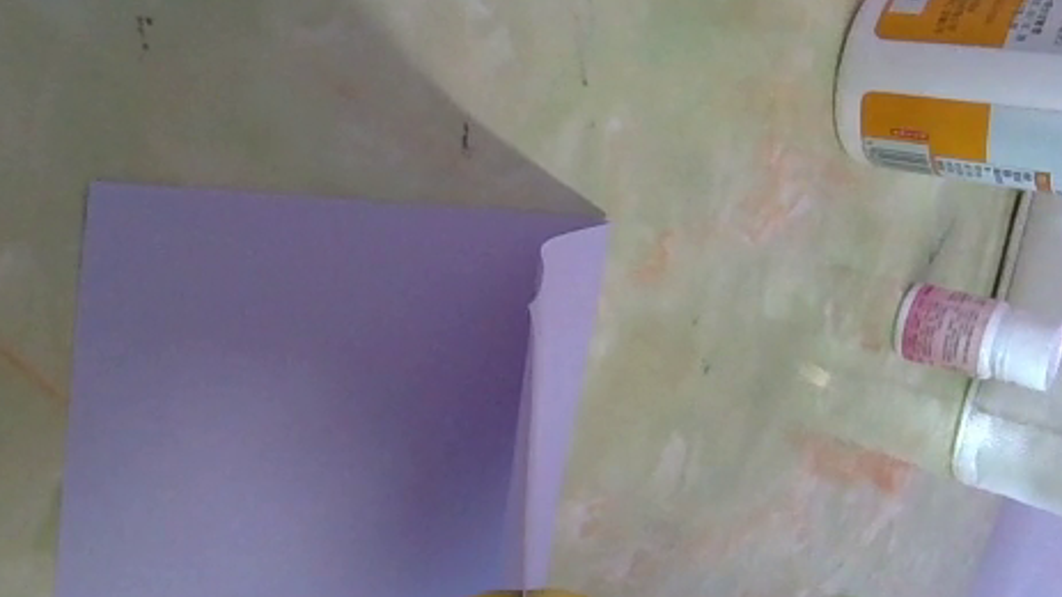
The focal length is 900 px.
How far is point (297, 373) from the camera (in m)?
0.124
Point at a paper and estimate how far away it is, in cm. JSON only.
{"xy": [308, 467], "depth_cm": 12.9}
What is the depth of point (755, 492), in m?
0.267
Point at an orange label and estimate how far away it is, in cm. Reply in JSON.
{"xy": [955, 12], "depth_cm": 21.9}
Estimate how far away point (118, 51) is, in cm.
9.6
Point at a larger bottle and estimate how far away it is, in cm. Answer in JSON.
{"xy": [1051, 88], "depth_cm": 20.4}
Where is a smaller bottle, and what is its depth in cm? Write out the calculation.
Position in the image: (950, 329)
Opposite edges: (970, 373), (988, 299)
Size in the image = √((988 − 970)² + (373 − 299)²) = 76 px
Actual size ≈ 2.6 cm
Distance from the camera = focal length × actual size / size in the image = 900 × 2.6 / 76 = 30.8 cm
